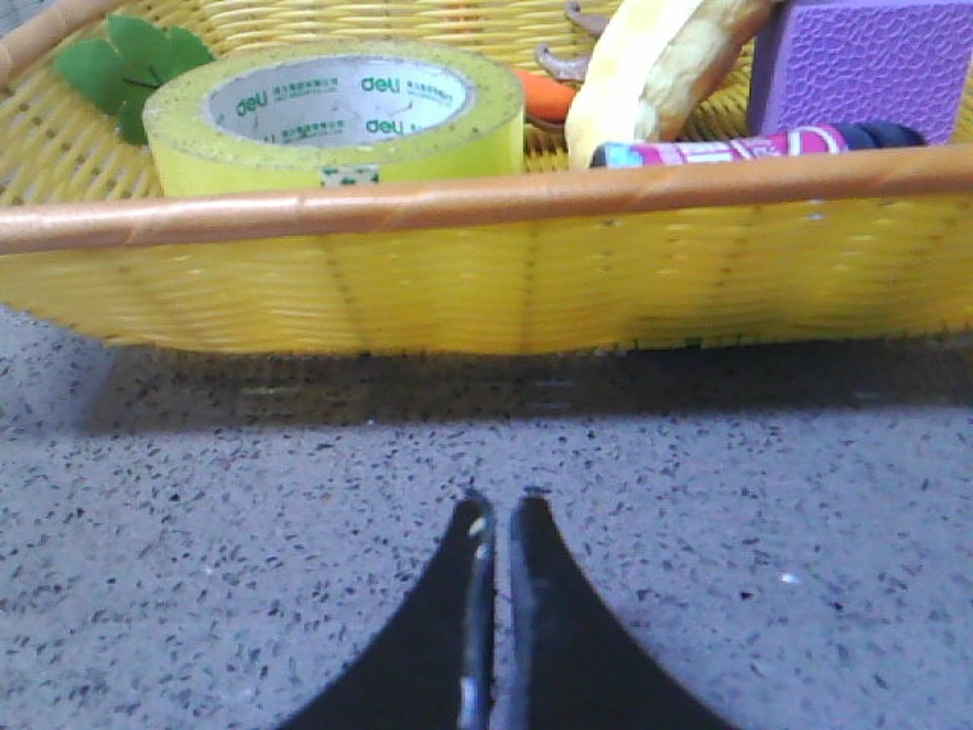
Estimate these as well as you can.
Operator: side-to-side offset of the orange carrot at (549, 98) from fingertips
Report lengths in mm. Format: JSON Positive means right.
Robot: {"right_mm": 26}
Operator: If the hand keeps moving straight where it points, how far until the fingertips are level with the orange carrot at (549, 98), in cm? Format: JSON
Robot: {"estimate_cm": 22.6}
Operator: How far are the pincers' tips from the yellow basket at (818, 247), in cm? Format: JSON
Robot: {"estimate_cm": 9.7}
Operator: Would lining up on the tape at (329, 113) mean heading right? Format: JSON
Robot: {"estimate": false}
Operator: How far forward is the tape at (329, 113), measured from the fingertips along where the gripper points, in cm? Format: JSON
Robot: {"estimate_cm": 18.1}
